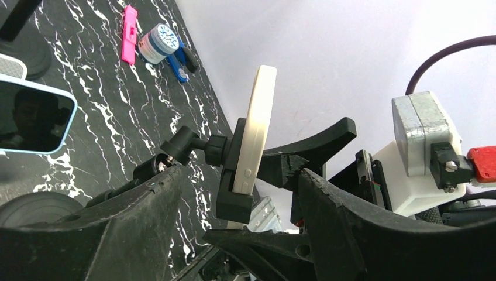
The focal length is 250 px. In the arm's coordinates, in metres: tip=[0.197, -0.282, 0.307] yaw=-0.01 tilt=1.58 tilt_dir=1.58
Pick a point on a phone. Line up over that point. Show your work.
Phone: at (38, 106)
Going straight down, the gripper lands at: (25, 259)
Offset right in the image ≈ -0.084 m (measured parallel to the ground, though from here the point appears right of the landing spot)
Offset up in the image ≈ 0.107 m
Image right, in the arm's axes = (cos(yaw), sin(yaw)) = (cos(-0.01), sin(-0.01)) = (1.000, -0.010)
Image up, in the arm's axes = (-sin(yaw), cos(yaw)) = (0.010, 1.000)
Move = offset right * image right + offset up * image up = -0.084 * (1.000, -0.010) + 0.107 * (0.010, 1.000) = (-0.083, 0.108) m
Goal = tip + move = (0.197, -0.282) + (-0.083, 0.108) = (0.114, -0.174) m
Length of the move = sqrt((-0.083)^2 + 0.108^2) = 0.136 m
Lined up to begin with (within 0.02 m)? 0.136 >= 0.02, so no
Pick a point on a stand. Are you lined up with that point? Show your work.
Stand: at (23, 42)
Going straight down, the gripper lands at: (25, 259)
Offset right in the image ≈ -0.138 m
Offset up in the image ≈ 0.248 m
Image right, in the arm's axes = (cos(yaw), sin(yaw)) = (cos(-0.01), sin(-0.01)) = (1.000, -0.010)
Image up, in the arm's axes = (-sin(yaw), cos(yaw)) = (0.010, 1.000)
Move = offset right * image right + offset up * image up = -0.138 * (1.000, -0.010) + 0.248 * (0.010, 1.000) = (-0.136, 0.249) m
Goal = tip + move = (0.197, -0.282) + (-0.136, 0.249) = (0.061, -0.033) m
Length of the move = sqrt((-0.136)^2 + 0.249^2) = 0.284 m
Lined up (within 0.02 m)? 0.284 >= 0.02, so no
